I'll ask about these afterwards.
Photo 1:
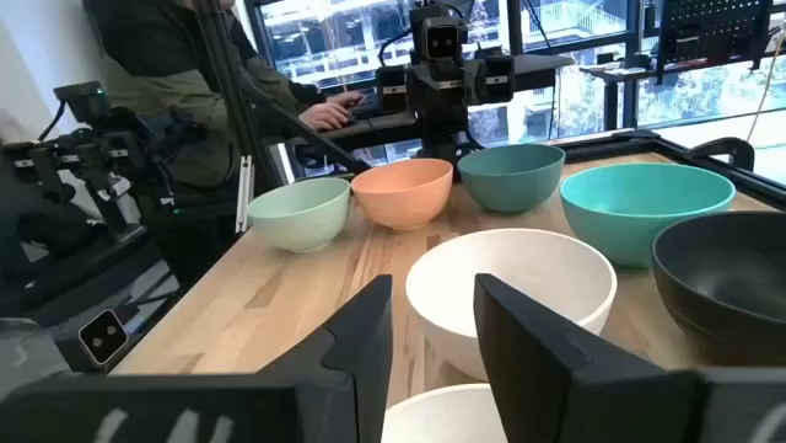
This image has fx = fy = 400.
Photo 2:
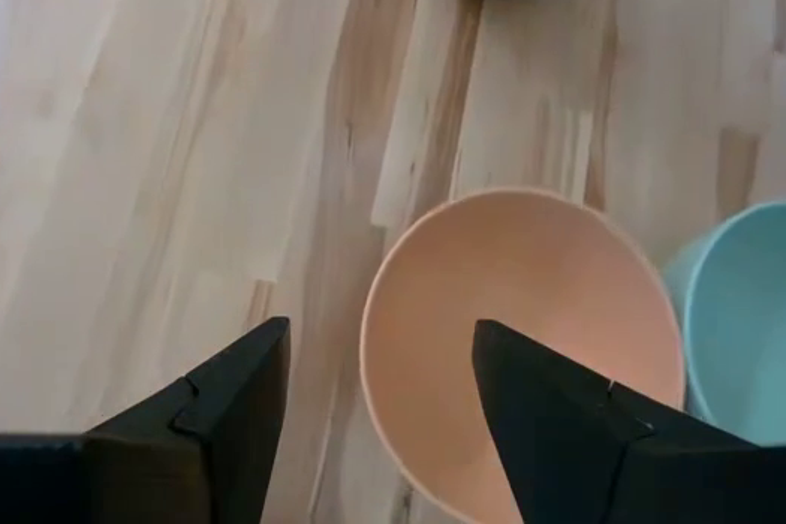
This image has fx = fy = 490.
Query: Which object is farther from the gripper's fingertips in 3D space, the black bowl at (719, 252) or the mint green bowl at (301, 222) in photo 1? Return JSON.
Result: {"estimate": "mint green bowl"}
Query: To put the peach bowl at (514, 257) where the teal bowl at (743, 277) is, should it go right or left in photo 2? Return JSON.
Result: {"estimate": "right"}
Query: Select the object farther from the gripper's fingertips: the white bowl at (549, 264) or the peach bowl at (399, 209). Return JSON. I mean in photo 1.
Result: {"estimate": "peach bowl"}
